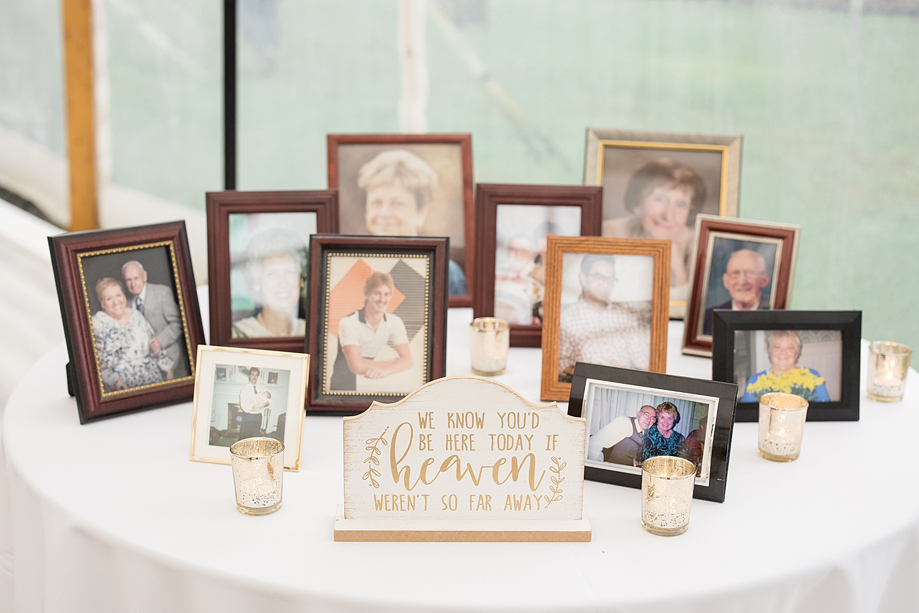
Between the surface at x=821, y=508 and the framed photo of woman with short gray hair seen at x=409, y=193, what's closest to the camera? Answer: the surface at x=821, y=508
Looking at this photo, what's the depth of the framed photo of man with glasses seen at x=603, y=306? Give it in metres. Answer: 1.47 metres
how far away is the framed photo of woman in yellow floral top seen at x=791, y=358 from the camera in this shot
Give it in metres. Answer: 1.41 metres
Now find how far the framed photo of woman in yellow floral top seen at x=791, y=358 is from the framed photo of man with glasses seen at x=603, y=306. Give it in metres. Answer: 0.23 metres
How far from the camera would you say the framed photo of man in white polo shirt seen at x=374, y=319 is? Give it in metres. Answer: 1.41 metres
